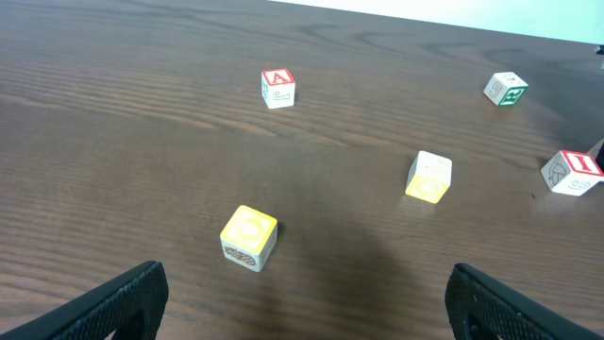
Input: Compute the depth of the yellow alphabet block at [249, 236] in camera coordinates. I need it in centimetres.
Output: Approximately 20.4 cm.
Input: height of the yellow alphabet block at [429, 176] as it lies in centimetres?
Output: Approximately 3.1 cm.
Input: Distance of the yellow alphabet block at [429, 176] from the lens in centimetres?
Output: Approximately 25.8 cm.
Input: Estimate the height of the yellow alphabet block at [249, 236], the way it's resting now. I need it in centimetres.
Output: Approximately 3.2 cm.
